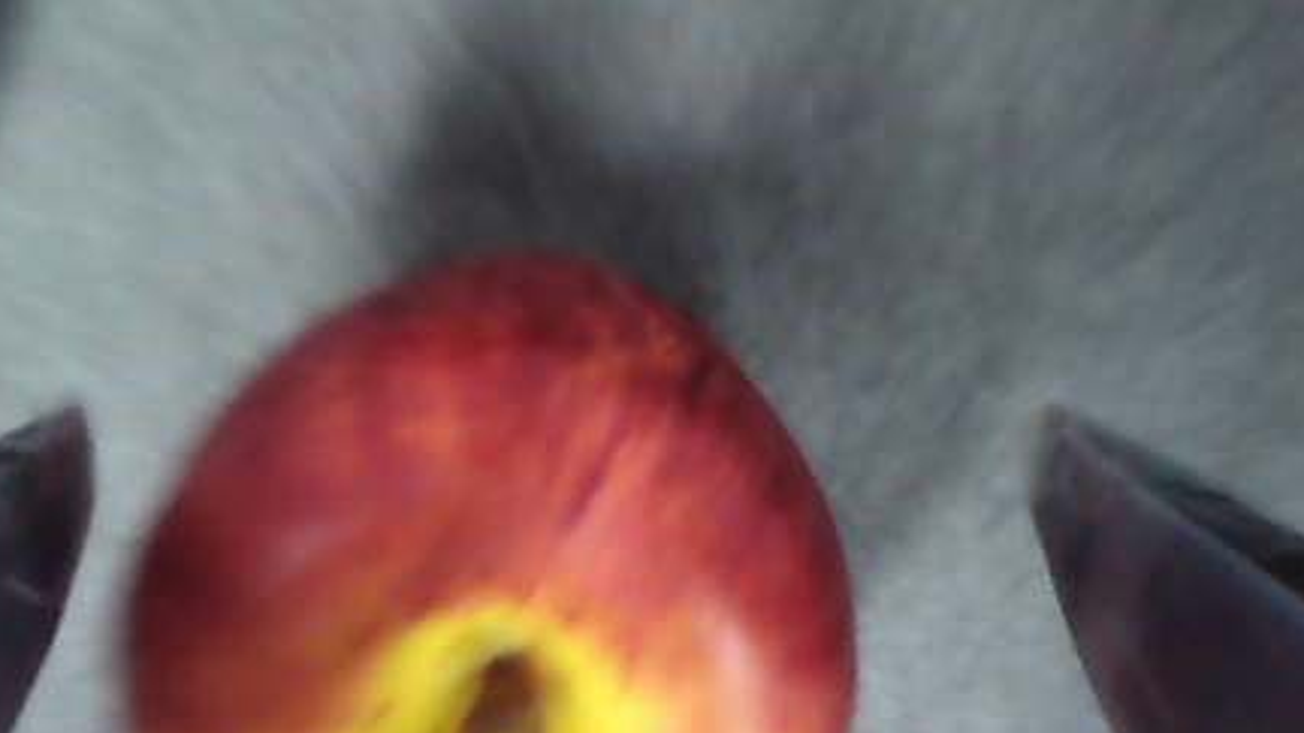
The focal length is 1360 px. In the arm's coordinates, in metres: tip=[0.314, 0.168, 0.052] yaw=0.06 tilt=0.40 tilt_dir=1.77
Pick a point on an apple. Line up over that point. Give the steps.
Apple: at (496, 562)
Spot straight below the gripper: (569, 446)
Error right in the picture ≈ -0.004 m
Error up in the picture ≈ -0.005 m
Picture right, in the arm's axes = (cos(yaw), sin(yaw)) = (cos(0.06), sin(0.06)) = (0.998, 0.060)
Picture up, in the arm's axes = (-sin(yaw), cos(yaw)) = (-0.060, 0.998)
Move = error right × picture right + error up × picture up = -0.004 × (0.998, 0.060) + (-0.005) × (-0.060, 0.998) = (-0.004, -0.005) m
Target = tip + move = (0.314, 0.168) + (-0.004, -0.005) = (0.310, 0.163) m
Length of the move = √((-0.004)² + (-0.005)²) = 0.006 m
Lined up before moving (within 0.02 m)? 0.006 < 0.02, so yes
